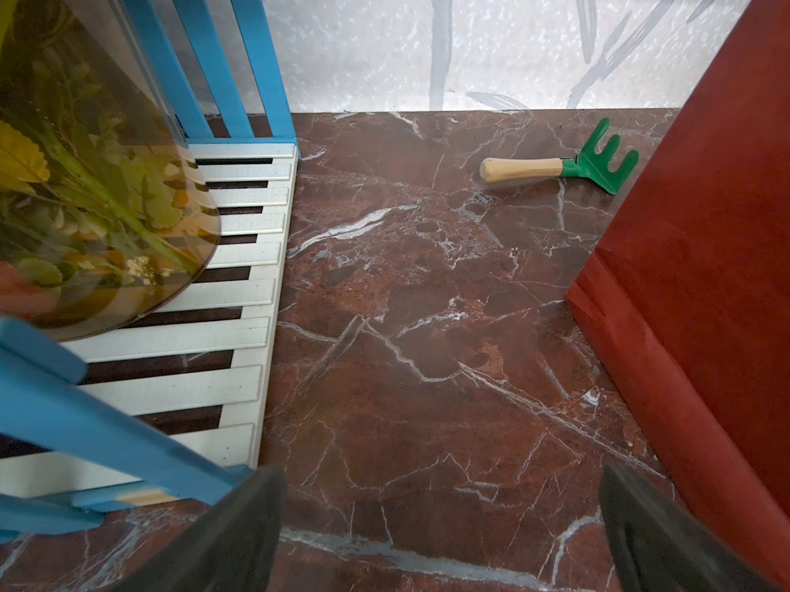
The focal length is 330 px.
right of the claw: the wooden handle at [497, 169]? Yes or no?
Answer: Yes
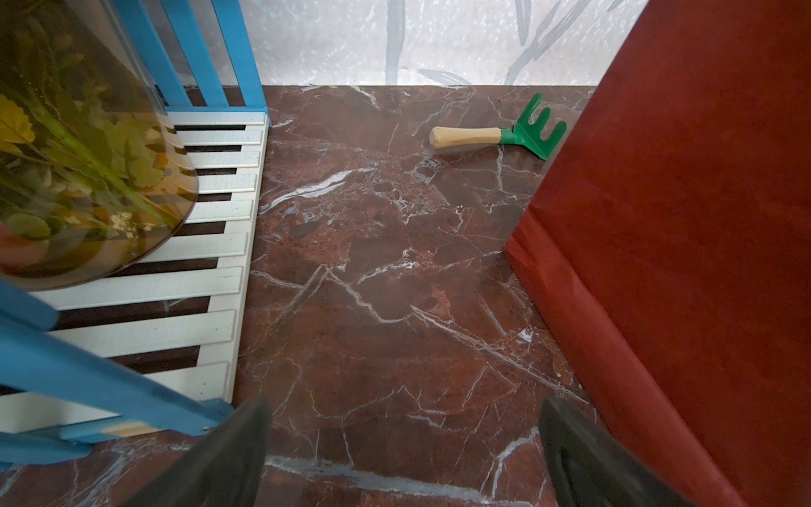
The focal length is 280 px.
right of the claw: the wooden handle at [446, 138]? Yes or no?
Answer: Yes
